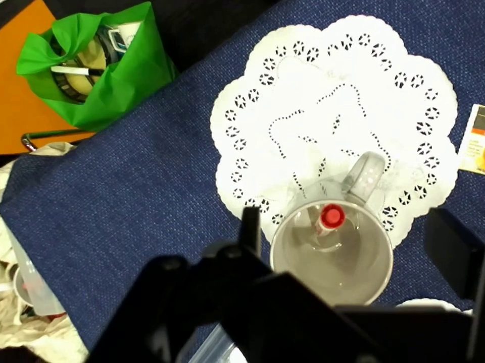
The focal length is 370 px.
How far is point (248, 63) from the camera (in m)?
0.377
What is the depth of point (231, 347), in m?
0.364
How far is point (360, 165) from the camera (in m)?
0.300
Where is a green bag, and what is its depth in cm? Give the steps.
Location: (114, 75)
Endpoints: (33, 92), (162, 43)
Size in the image = sqrt((162 - 33)**2 + (92 - 43)**2) = 138 px
Real size ~ 33.4 cm
Distance from the camera = focal length * real size / size in the image = 370 * 33.4 / 138 = 89.6 cm
